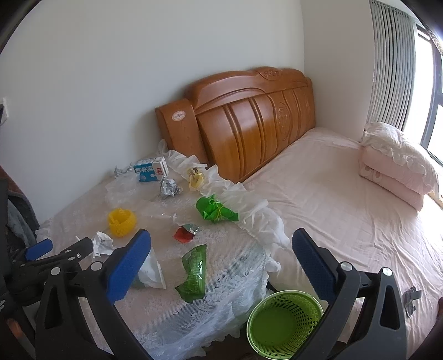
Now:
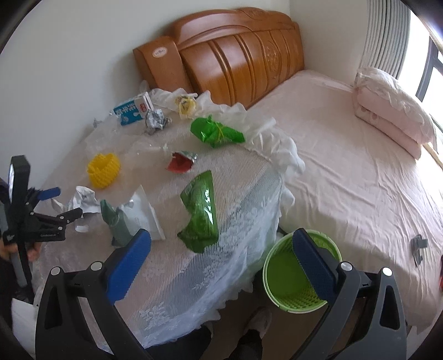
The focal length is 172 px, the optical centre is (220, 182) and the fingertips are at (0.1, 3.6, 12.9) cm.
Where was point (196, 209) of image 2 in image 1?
[191, 274]
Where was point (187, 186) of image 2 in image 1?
[187, 253]
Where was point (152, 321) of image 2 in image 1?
[144, 344]
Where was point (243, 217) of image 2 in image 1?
[227, 281]
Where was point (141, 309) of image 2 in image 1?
[138, 333]
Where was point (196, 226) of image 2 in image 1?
[189, 285]
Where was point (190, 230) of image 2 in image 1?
[184, 287]
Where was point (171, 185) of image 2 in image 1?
[176, 248]
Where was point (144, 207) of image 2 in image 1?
[153, 263]
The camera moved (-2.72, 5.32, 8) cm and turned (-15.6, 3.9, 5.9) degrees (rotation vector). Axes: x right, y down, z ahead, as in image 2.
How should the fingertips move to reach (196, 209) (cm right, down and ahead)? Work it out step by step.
Match in image 1: (191, 274)
Lens distortion: too large to triangulate
Depth by eye ≈ 21.3 cm
Right of the camera ≈ -3.1 cm
Down from the camera ≈ 3.5 cm
From the fingertips = (right, down, depth) - fingertips = (-3.1, 3.5, 21.3) - (0.1, 3.6, 12.9) = (-3.2, -0.1, 8.4) cm
Would closing now pinch that exact spot? no
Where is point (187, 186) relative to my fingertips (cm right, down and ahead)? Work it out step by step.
Match in image 1: (187, 253)
Lens distortion: too large to triangulate
Depth by eye ≈ 26.4 cm
Right of the camera = (x - centre x) · depth / focal length = (187 - 220) · 26.4 / 172 = -5.1 cm
Down from the camera = (y - centre y) · depth / focal length = (186 - 182) · 26.4 / 172 = 0.6 cm
From the fingertips = (right, down, depth) - fingertips = (-5.1, 0.6, 26.4) - (0.1, 3.6, 12.9) = (-5.2, -3.0, 13.5) cm
Would closing now pinch that exact spot? no
